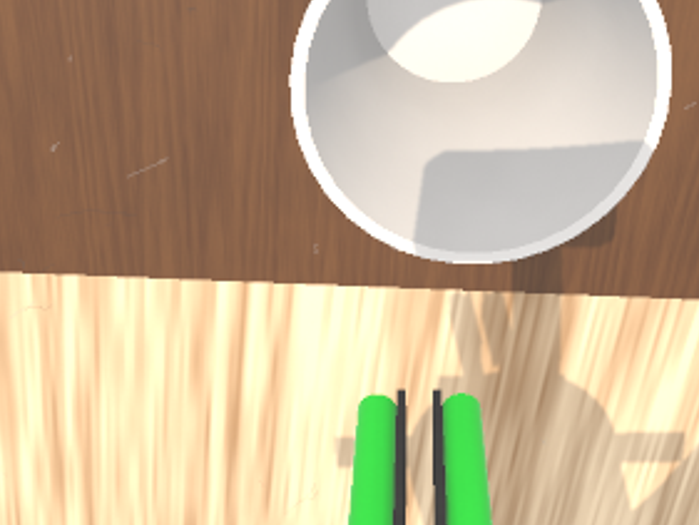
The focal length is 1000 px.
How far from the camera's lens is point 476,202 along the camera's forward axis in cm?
25.1

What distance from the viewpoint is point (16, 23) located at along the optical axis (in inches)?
12.10

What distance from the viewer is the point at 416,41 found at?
0.989ft

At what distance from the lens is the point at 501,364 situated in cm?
36.1

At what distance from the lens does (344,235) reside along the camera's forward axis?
1.108 ft
